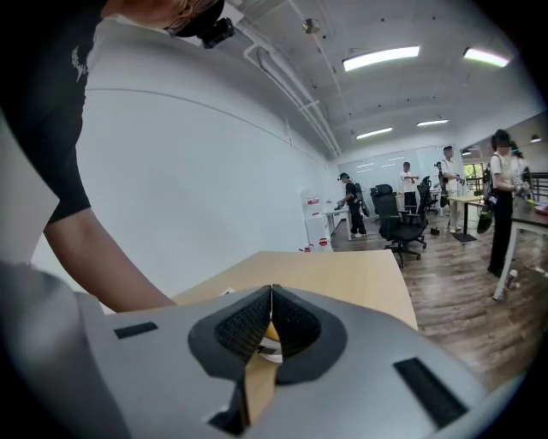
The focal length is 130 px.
What is the depth value of point (295, 169)? A rough figure will do. Answer: approx. 2.0 m
Pick the nearer of point (239, 219) and point (247, 135). Answer: point (239, 219)
In this picture, how far from the camera is point (323, 130)? A rough figure will do. Answer: approx. 2.5 m
Does point (345, 135) or point (204, 112) sit farther from the camera? Answer: point (345, 135)
